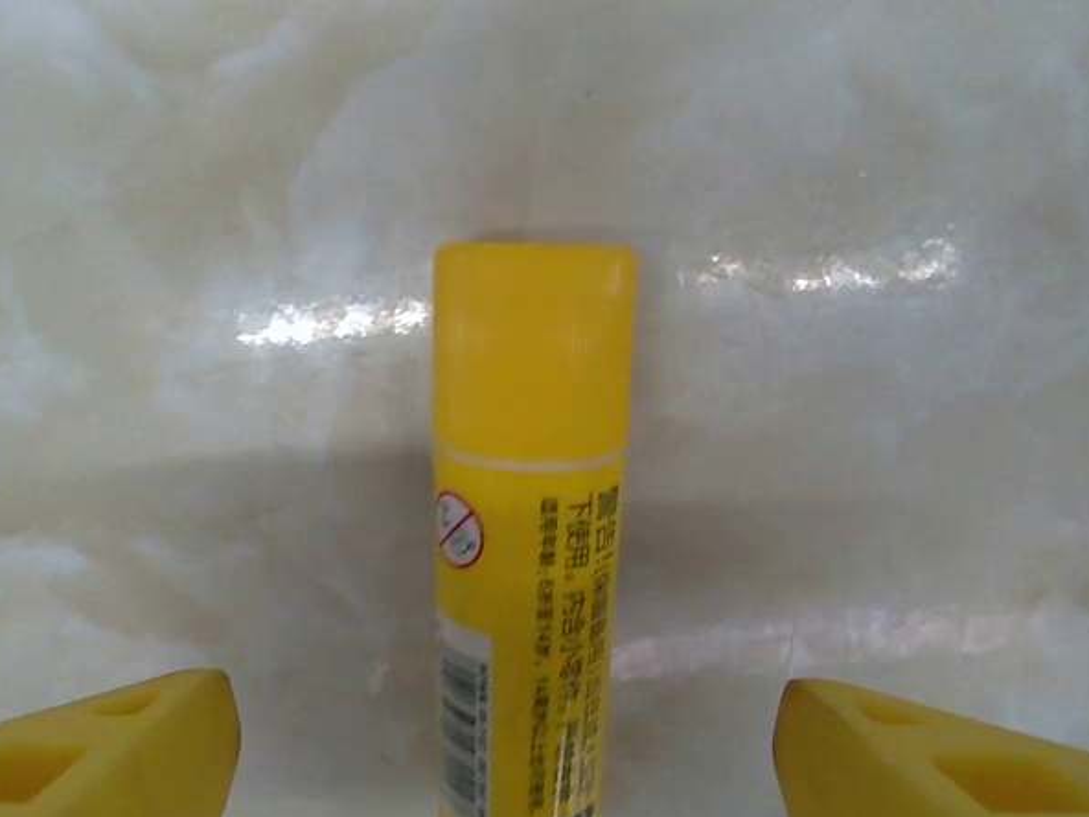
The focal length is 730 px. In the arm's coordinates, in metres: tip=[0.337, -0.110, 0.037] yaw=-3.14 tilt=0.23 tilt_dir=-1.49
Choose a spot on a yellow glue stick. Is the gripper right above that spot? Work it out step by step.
Yellow glue stick: pixel (532, 552)
Going straight down, the gripper lands at: (507, 710)
Gap right in the picture ≈ 0.003 m
Gap up in the picture ≈ 0.022 m
Picture right, in the arm's axes = (cos(yaw), sin(yaw)) = (cos(-3.14), sin(-3.14)) = (-1.000, -0.002)
Picture up, in the arm's axes = (-sin(yaw), cos(yaw)) = (0.002, -1.000)
Move = gap right * picture right + gap up * picture up = 0.003 * (-1.000, -0.002) + 0.022 * (0.002, -1.000) = (-0.003, -0.022) m
New position = tip + move = (0.337, -0.110) + (-0.003, -0.022) = (0.334, -0.132) m
Distance to move = sqrt((-0.003)^2 + (-0.022)^2) = 0.022 m
Lined up (within 0.02 m)? 0.022 >= 0.02, so no
